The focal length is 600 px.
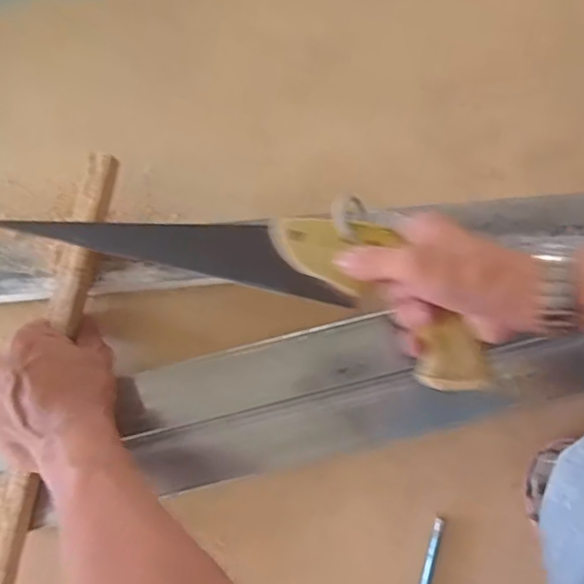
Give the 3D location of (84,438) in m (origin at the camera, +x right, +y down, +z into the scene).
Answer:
(-0.132, 0.093, 0.390)

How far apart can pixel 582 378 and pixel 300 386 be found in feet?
0.739

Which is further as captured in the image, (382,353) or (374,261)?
(382,353)

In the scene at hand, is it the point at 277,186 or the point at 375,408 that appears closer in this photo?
the point at 375,408

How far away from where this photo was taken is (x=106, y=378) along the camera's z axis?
45.3 cm

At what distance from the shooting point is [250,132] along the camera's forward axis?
1.798 ft

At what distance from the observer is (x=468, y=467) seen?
19.13 inches

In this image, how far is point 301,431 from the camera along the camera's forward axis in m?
0.483

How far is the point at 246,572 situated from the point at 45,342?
9.43 inches

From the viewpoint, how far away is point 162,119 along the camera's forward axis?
0.553 metres

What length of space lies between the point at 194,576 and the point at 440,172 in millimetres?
398

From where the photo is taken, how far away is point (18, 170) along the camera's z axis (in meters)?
0.558

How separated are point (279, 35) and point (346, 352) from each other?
12.08 inches

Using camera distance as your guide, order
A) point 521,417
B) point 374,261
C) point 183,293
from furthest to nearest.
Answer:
1. point 183,293
2. point 521,417
3. point 374,261

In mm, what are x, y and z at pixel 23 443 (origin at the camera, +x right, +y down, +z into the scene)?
(-189, 106, 433)

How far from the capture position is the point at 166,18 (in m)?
0.567

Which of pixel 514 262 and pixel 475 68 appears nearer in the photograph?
pixel 514 262

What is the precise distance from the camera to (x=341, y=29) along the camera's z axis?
56.9cm

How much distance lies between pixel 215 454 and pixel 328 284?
165 millimetres

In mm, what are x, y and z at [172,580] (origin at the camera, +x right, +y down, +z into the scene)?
(-54, 132, 276)

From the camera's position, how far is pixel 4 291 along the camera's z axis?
0.503m

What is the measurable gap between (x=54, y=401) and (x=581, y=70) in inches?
20.89

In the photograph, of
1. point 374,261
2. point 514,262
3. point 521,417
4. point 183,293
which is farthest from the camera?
point 183,293
